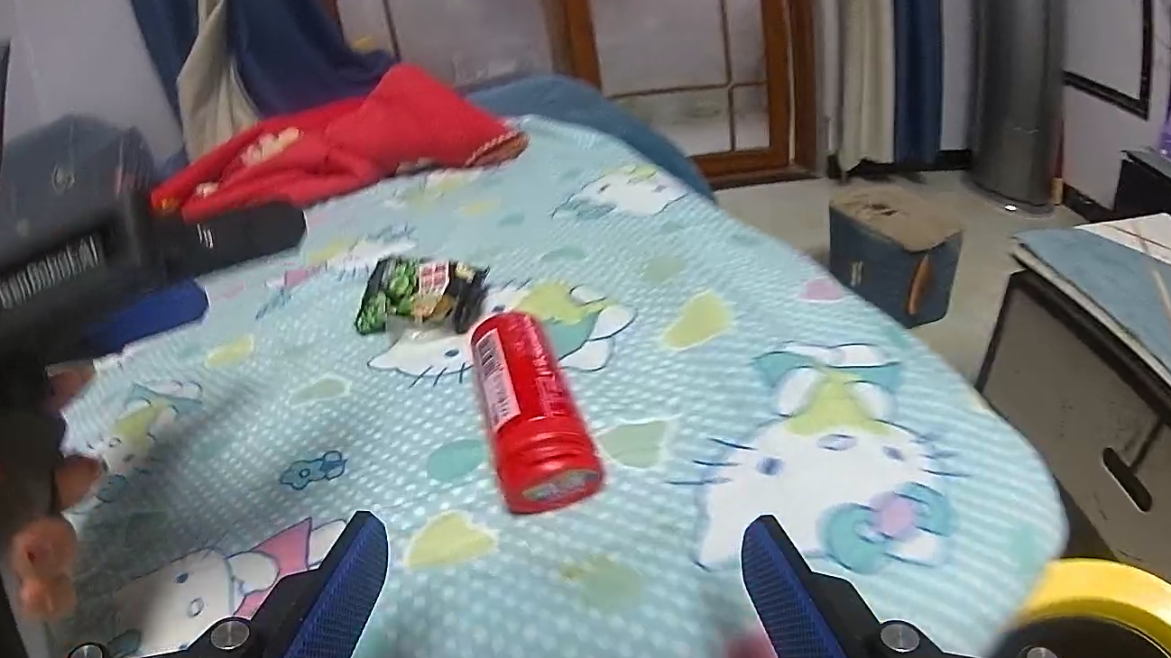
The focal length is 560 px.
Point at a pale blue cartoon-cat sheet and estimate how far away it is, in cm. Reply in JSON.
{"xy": [750, 349], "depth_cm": 22.6}
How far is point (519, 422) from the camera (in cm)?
18.6
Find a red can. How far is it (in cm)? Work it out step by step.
Position in the image: (532, 410)
Edge pixels: (487, 425), (571, 394)
Apparent span = sqrt((571 - 487)^2 + (425 - 394)^2) = 90 px
Physical span: about 3.2 cm
Distance from the camera = focal length * physical span / apparent span = 560 * 3.2 / 90 = 19.9 cm
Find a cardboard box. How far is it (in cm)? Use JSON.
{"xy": [894, 249], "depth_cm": 98.8}
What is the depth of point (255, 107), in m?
1.083
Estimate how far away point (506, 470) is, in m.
0.180
